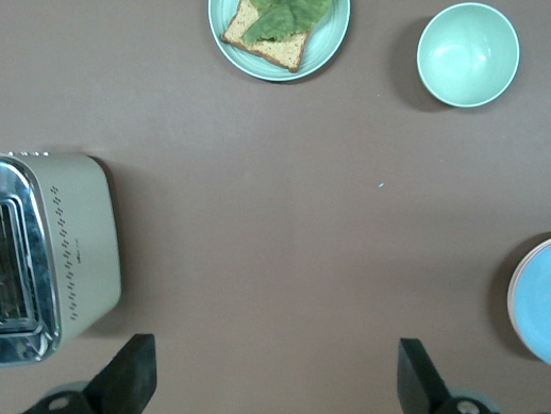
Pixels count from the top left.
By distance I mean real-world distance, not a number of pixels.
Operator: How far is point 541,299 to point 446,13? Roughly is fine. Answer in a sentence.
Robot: I'd say 44 centimeters.
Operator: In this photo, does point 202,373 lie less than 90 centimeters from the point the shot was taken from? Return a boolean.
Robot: true
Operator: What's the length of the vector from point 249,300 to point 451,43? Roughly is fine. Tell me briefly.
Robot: 48 centimeters or so.
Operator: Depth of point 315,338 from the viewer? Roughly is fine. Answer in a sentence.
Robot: Point 315,338 sits about 65 centimeters away.
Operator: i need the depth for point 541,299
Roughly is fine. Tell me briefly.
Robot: About 59 centimeters from the camera.
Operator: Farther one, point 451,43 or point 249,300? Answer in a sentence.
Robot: The more distant is point 249,300.
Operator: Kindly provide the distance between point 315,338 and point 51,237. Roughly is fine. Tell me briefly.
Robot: approx 40 centimeters
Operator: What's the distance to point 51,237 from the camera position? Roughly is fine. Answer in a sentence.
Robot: It's 49 centimeters away.
